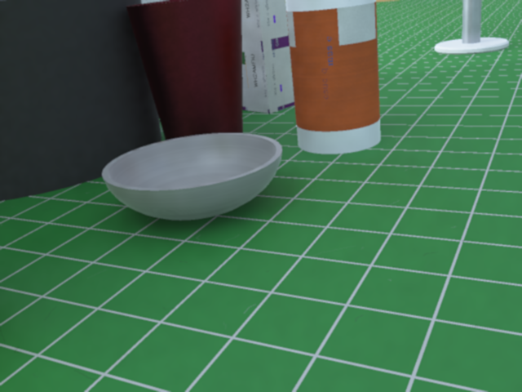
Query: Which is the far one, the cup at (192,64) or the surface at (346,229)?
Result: the cup at (192,64)
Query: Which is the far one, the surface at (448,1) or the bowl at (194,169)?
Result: the surface at (448,1)
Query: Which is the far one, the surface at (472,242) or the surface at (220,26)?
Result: the surface at (220,26)
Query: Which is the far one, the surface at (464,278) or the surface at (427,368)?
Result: the surface at (464,278)
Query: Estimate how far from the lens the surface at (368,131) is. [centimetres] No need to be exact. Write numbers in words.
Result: thirty-six centimetres
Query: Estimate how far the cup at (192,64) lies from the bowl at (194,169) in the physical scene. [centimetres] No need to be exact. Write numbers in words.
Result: seven centimetres
